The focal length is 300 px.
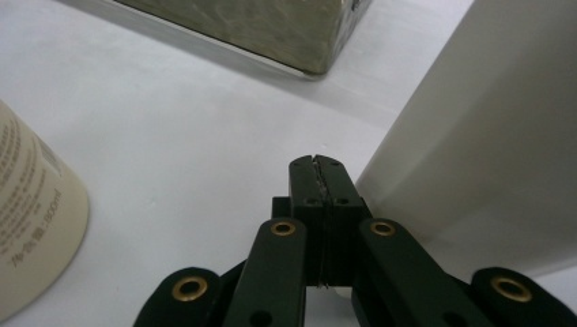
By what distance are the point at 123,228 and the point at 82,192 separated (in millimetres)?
24

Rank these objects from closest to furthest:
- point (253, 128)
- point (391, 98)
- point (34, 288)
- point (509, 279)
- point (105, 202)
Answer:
point (509, 279) < point (34, 288) < point (105, 202) < point (253, 128) < point (391, 98)

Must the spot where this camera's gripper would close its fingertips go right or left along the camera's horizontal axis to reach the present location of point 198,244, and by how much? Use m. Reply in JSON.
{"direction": "left", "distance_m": 0.049}

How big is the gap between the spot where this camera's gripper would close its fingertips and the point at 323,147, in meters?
0.059

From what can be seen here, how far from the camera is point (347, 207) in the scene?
0.078 m

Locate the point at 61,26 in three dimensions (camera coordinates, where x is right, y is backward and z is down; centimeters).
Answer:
(-15.7, -20.4, -9.5)

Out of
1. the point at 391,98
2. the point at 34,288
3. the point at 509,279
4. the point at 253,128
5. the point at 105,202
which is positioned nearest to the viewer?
the point at 509,279

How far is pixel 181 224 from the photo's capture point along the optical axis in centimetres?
13.7

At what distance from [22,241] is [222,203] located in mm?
73

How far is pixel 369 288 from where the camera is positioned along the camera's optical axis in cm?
6.9

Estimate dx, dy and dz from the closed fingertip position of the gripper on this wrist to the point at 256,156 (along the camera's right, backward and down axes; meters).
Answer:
(-0.026, -0.048, -0.010)

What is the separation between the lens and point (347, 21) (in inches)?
7.27

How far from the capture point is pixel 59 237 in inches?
4.43

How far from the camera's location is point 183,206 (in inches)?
5.59

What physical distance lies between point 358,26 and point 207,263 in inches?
8.15

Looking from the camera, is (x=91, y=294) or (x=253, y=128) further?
(x=253, y=128)

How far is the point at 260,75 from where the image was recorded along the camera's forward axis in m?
0.195

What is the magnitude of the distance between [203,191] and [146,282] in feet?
0.153

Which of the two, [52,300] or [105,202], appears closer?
[52,300]

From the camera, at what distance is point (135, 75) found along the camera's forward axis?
18.5cm

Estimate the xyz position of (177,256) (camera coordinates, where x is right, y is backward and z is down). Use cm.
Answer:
(-4.8, -12.9, 4.1)

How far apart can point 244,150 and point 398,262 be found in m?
0.115

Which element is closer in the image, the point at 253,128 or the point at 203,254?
the point at 203,254

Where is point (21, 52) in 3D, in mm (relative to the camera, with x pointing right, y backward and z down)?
(-170, -187, -70)

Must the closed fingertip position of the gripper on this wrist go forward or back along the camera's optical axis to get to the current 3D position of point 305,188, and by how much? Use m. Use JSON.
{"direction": "back", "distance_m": 0.024}

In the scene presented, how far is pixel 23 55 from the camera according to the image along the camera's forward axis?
186mm

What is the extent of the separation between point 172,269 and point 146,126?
0.269 ft
